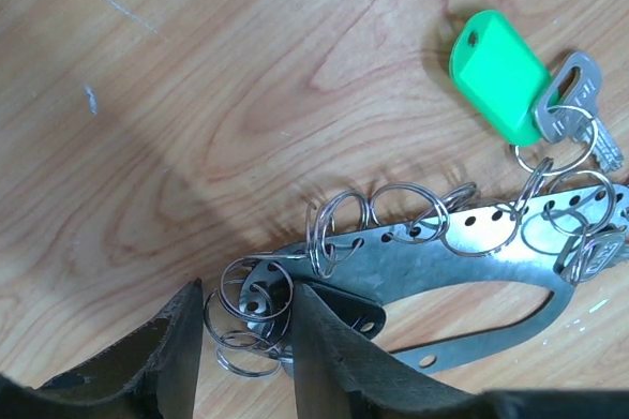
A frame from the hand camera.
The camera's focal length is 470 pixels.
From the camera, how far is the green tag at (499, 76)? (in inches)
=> Looks like 5.0 inches.
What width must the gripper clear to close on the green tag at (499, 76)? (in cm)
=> It's about 2.3 centimetres across.
